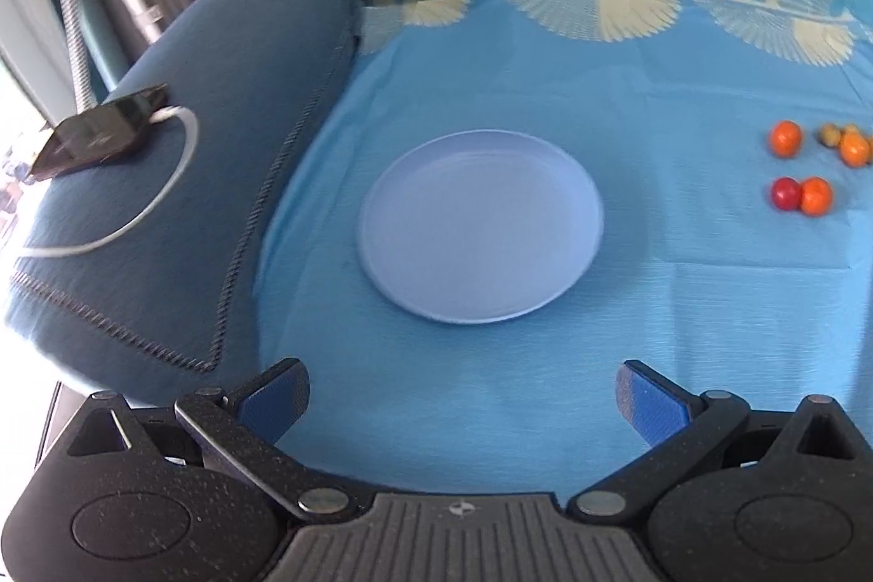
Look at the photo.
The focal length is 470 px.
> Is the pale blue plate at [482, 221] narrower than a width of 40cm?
Yes
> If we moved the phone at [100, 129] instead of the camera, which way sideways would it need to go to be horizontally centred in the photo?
Right
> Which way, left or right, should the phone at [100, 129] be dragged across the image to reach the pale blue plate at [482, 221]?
Right
